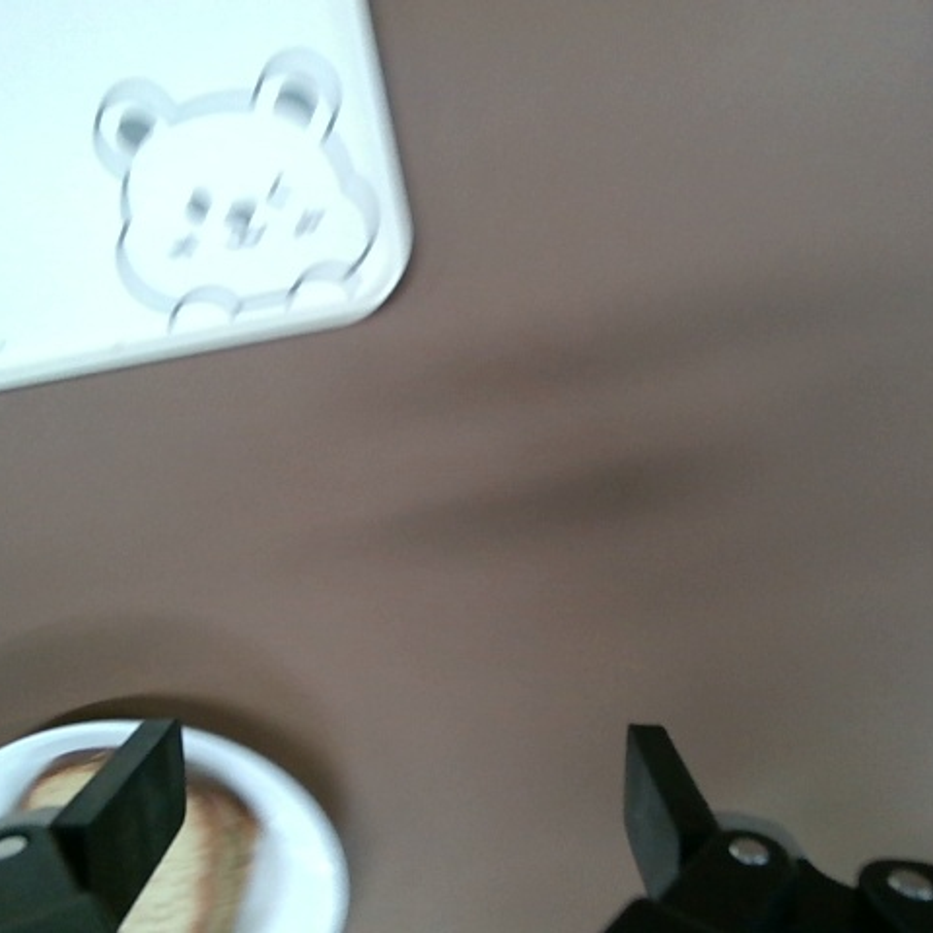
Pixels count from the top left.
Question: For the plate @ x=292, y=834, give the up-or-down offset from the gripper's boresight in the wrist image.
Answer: down: 6.5 in

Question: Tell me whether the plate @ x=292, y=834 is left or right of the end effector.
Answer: left

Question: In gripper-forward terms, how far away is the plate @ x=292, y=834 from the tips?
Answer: 8.9 in

